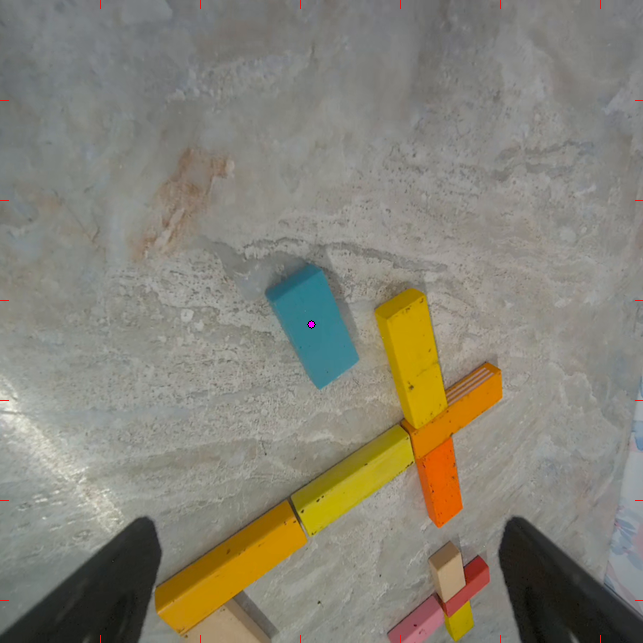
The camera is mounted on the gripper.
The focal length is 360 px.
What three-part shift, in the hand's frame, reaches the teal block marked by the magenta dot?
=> 1.1 centimetres left, 0.5 centimetres up, 10.3 centimetres forward
